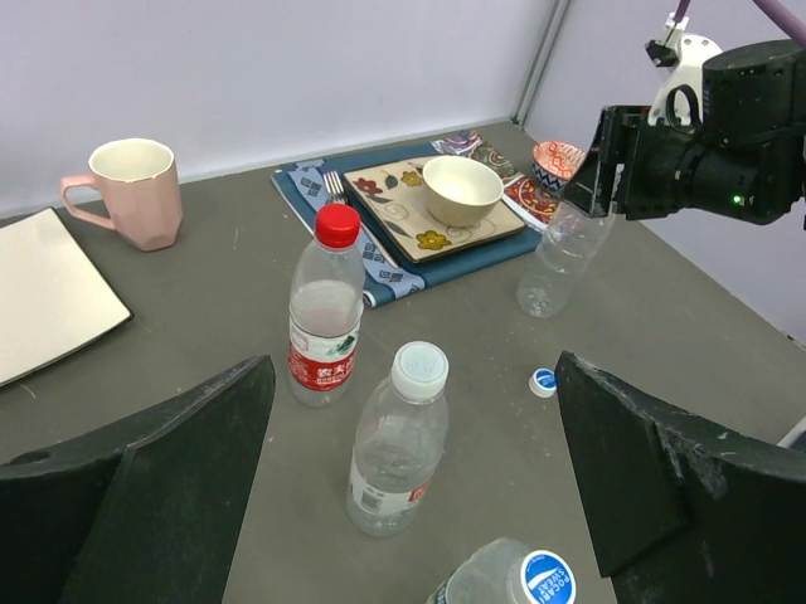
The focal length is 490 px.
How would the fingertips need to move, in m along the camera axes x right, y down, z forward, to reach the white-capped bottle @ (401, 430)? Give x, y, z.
(-0.006, 0.061, 0.158)
